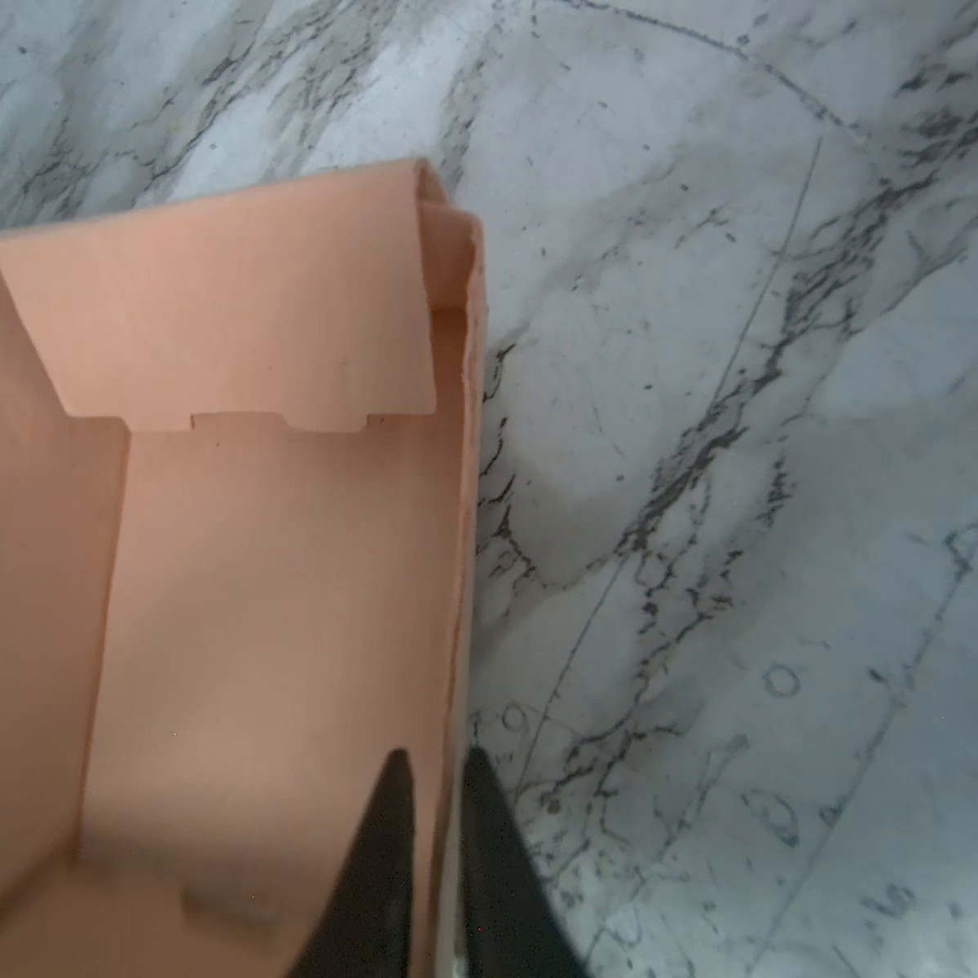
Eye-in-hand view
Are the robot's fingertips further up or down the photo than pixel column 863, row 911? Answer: up
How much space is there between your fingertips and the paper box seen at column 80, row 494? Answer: approximately 11 cm
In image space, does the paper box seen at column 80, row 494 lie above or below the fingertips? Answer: above
